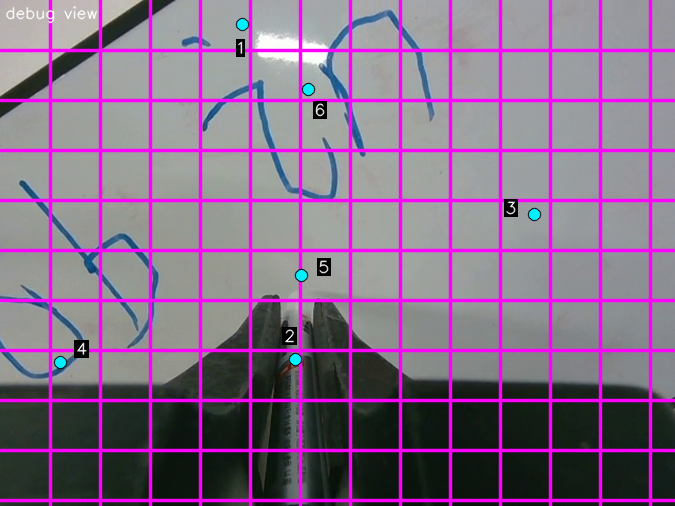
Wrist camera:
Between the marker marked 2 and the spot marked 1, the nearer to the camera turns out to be the marker marked 2.
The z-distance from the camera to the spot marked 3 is 21 cm.
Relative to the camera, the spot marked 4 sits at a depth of 19 cm.
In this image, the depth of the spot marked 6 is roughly 18 cm.
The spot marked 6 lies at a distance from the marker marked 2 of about 12 cm.
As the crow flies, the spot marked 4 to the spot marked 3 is 22 cm.
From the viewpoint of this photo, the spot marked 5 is 20 cm away.
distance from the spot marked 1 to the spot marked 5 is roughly 10 cm
